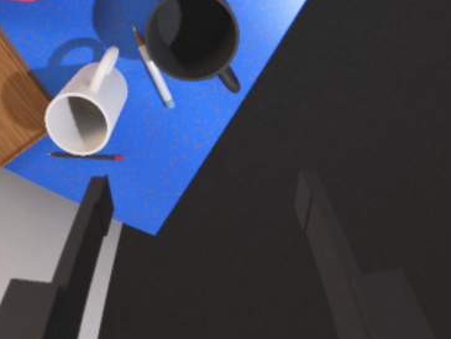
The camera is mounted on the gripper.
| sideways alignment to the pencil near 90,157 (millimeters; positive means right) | -140 |
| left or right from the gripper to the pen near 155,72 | left |
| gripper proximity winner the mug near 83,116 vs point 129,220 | mug near 83,116 |
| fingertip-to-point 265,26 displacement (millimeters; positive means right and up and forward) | 69, 7, 273 |
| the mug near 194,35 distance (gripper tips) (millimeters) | 269 |
